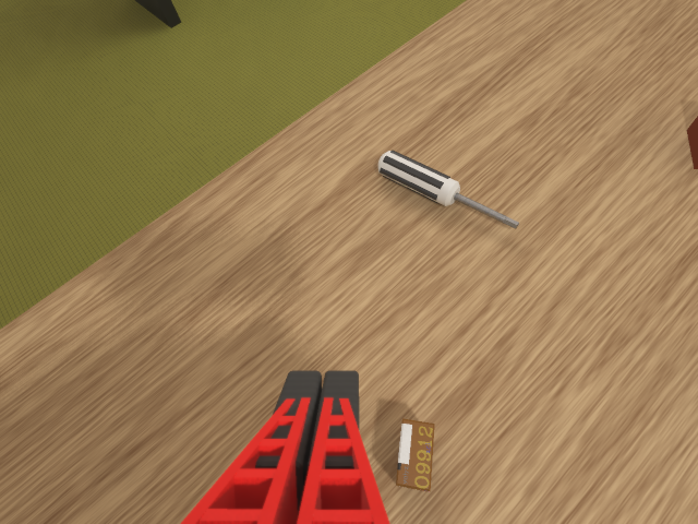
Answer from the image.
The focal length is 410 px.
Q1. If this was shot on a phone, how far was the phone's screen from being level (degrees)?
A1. about 30°

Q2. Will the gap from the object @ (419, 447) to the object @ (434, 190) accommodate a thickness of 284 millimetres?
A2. no

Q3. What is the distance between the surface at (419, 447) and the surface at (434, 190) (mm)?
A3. about 186 millimetres

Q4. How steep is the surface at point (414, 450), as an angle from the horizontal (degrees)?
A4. about 0°

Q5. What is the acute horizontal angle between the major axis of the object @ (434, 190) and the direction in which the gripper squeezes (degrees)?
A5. about 37°

